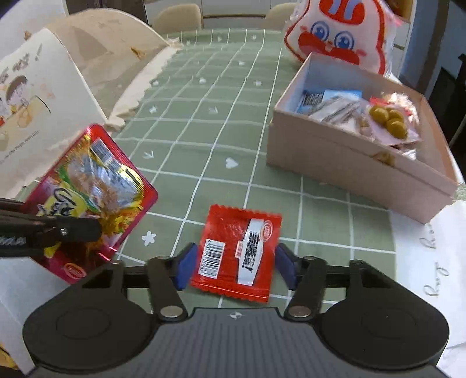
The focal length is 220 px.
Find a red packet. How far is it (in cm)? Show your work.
Location: (238, 243)
Opposite edges: (228, 296), (243, 209)
Apparent span = sqrt((243 - 228)**2 + (296 - 209)**2) = 88 px
Real span ~ 6.3 cm
Depth = focal length * real span / apparent span = 220 * 6.3 / 88 = 15.8 cm
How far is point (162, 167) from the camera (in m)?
0.231
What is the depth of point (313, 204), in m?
0.195
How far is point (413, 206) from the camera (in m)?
0.167
